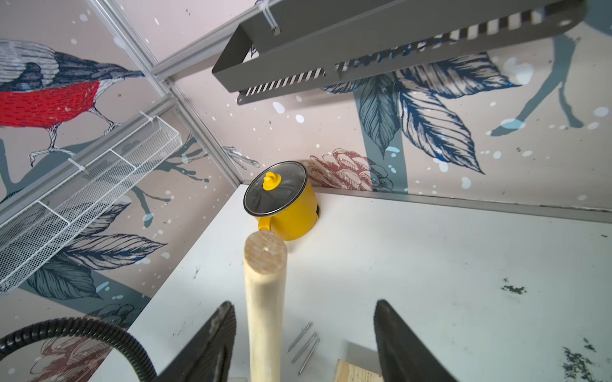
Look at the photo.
Which object has the greater depth, the point at <121, 269> or the point at <291, 218>?
Options: the point at <291, 218> | the point at <121, 269>
Answer: the point at <121, 269>
When you look at this picture and think about how far things are from the camera, which would you say is nearer, the point at <538, 118> or the point at <149, 256>?
Options: the point at <538, 118> | the point at <149, 256>
Answer: the point at <538, 118>
Depth estimate for the point at <389, 109>, please.
Options: 0.425 meters | 0.712 meters
Answer: 0.425 meters
